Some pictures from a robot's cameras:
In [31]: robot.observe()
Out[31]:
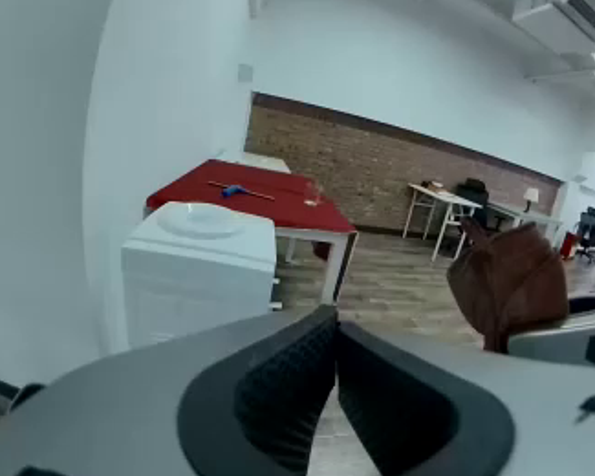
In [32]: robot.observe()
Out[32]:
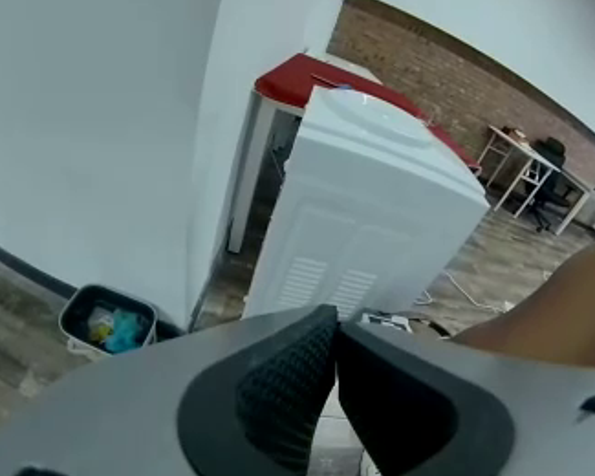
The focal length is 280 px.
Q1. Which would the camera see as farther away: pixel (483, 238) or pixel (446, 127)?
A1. pixel (446, 127)

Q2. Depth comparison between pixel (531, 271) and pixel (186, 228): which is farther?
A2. It would be pixel (531, 271).

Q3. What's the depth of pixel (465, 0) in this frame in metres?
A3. 1.69m, roughly.

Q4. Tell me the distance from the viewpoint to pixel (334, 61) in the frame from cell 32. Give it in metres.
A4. I'd say 2.02m.

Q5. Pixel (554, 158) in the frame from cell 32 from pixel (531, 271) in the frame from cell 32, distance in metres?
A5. About 1.68m apart.

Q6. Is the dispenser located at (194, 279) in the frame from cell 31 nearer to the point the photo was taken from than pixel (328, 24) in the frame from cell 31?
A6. Yes.

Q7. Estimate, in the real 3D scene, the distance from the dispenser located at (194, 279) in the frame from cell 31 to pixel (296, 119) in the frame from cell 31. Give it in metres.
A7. roughly 2.73m

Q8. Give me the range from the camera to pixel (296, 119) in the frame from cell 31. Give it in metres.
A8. It's about 2.85m away.

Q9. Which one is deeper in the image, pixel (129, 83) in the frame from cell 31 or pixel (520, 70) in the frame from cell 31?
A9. I think pixel (520, 70) in the frame from cell 31.

